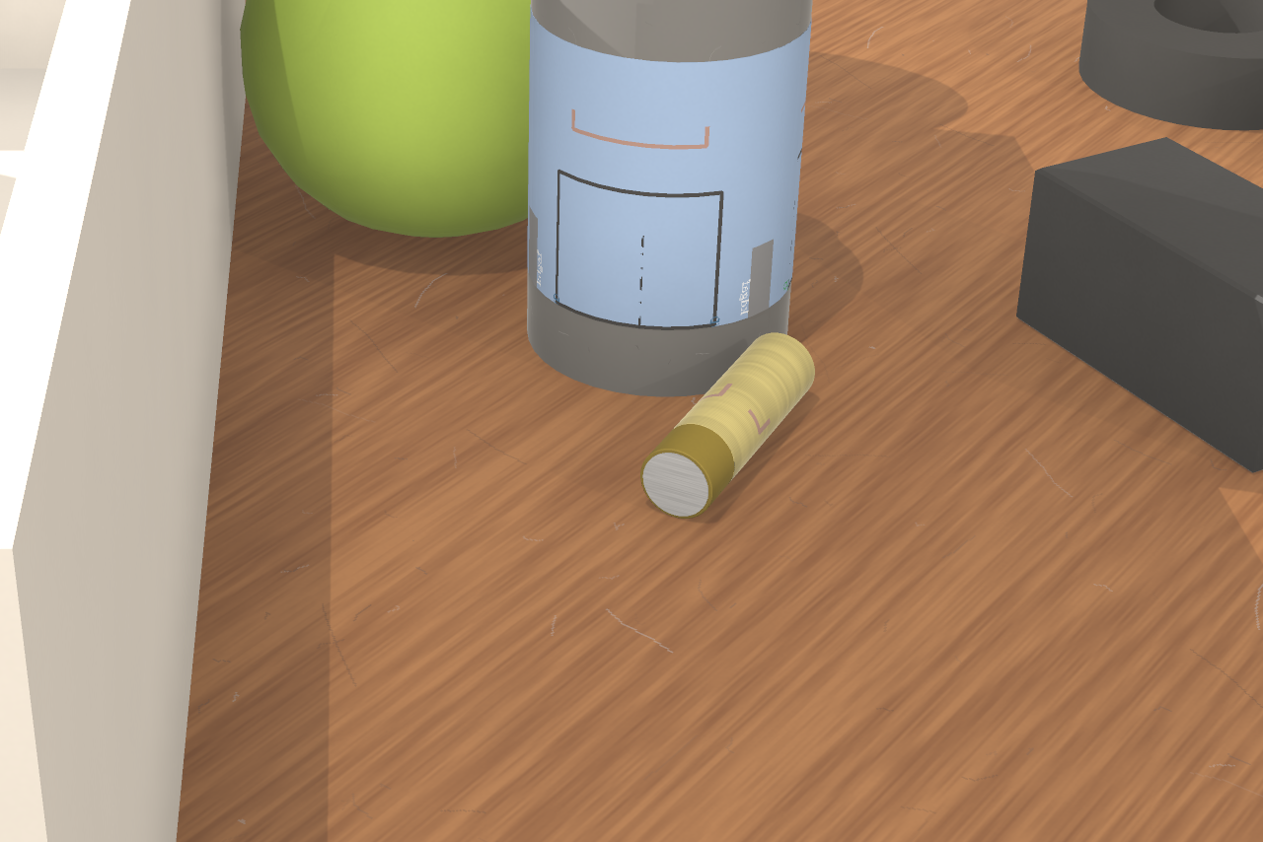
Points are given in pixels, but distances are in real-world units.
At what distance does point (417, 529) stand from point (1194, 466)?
0.148 metres

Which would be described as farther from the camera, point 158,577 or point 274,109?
point 274,109

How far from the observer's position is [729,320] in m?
0.464

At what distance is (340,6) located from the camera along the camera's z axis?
1.571 feet

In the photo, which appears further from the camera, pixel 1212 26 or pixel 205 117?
pixel 1212 26

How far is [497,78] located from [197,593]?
13.3cm

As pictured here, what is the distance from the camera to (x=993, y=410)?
1.538ft

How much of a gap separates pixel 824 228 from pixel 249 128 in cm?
14.3

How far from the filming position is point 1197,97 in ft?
1.931

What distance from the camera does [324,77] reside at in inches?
18.98

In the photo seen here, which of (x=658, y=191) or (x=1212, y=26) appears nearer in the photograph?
(x=658, y=191)

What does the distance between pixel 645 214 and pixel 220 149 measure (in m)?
0.098

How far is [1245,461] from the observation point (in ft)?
1.481

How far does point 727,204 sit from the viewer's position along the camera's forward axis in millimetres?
450

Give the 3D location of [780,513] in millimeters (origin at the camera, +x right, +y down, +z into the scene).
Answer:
(27, 17, 434)

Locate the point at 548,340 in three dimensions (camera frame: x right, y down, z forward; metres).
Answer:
(-0.017, -0.016, 0.476)

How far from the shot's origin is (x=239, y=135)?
55.8 cm
